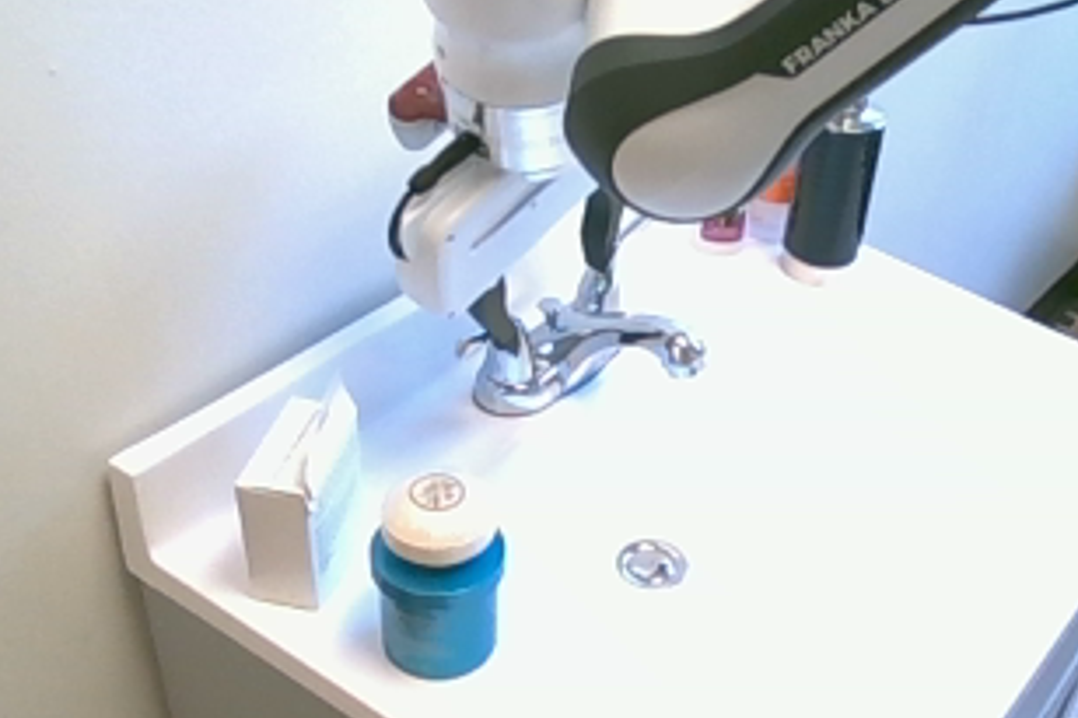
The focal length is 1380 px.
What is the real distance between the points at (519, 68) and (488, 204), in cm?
9.0
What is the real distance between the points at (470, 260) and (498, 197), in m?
0.039
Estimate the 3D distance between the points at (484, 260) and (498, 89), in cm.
11.5
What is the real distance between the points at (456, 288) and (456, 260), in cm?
2.1
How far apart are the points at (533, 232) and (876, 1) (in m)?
0.307
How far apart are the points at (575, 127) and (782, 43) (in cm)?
10.3
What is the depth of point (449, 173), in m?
0.709
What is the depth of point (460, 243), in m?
0.732
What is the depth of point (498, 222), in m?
0.754
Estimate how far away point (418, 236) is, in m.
0.717
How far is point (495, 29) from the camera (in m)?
0.635
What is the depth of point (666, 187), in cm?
59.8
